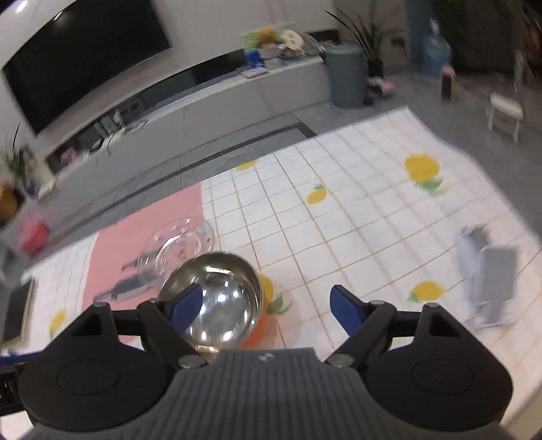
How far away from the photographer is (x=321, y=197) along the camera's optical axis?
15.68 inches

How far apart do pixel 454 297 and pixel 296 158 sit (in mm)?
372

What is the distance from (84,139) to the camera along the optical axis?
1.433 m

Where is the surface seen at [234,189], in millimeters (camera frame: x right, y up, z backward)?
(-61, 73, -473)

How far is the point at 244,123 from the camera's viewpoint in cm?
151.4

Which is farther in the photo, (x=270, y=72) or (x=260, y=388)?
(x=270, y=72)

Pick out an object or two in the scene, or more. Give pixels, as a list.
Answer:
- steel-lined orange bowl [217,301]

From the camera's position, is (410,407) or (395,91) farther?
(395,91)

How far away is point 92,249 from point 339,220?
52.7 cm

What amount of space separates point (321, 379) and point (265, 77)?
1602 mm

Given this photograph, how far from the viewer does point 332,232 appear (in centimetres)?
34.8

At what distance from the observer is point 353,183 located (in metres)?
0.401

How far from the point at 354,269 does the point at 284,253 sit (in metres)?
0.098

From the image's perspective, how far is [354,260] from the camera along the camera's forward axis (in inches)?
12.23

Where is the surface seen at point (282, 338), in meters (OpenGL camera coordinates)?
(0.016, -0.126, -0.270)

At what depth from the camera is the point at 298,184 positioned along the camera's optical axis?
0.433m

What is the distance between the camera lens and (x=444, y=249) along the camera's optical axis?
0.277 m

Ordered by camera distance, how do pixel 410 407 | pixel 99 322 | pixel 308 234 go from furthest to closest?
pixel 308 234, pixel 99 322, pixel 410 407
